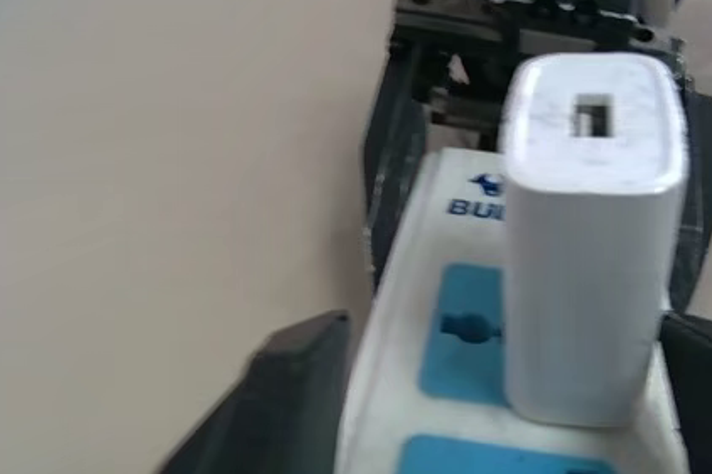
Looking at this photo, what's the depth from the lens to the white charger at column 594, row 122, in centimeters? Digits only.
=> 9.8
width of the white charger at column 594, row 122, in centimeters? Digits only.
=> 2.2
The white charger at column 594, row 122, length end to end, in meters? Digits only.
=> 0.060
